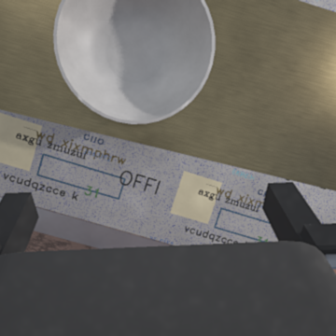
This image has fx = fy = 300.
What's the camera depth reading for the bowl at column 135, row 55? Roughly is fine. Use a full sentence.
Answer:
The image puts the bowl at column 135, row 55 at a depth of 33 centimeters.
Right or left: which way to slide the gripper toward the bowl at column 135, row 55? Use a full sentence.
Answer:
From the hand's current position, the bowl at column 135, row 55 is to the left.
